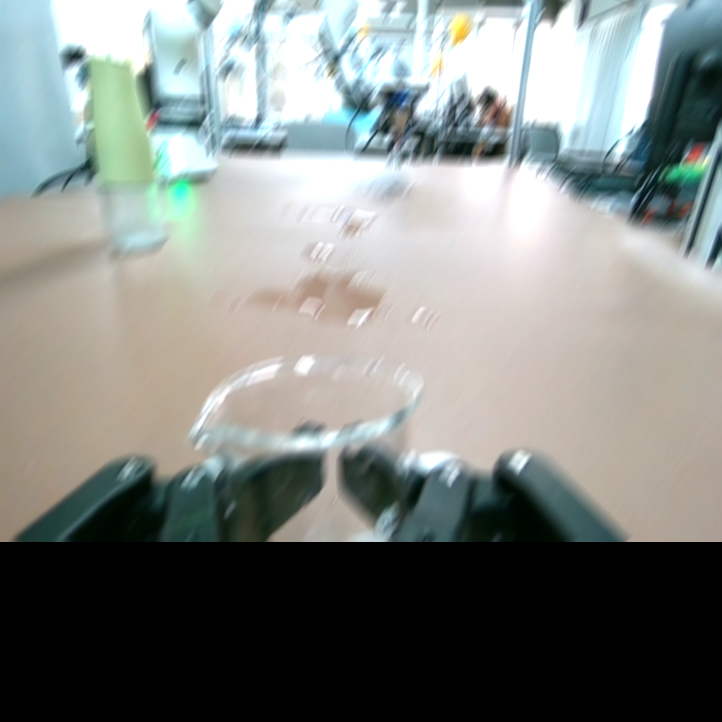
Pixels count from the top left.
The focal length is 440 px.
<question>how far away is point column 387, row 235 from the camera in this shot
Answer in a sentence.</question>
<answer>Its depth is about 68.4 centimeters.</answer>
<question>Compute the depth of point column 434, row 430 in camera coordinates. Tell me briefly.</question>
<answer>Close to 27.5 centimeters.</answer>
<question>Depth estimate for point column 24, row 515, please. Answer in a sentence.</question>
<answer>I'd estimate 21.0 centimeters.</answer>
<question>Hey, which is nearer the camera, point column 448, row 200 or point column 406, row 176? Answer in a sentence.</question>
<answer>Point column 448, row 200 is nearer.</answer>
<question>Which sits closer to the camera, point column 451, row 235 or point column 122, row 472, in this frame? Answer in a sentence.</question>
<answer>Point column 122, row 472 is the nearer one.</answer>
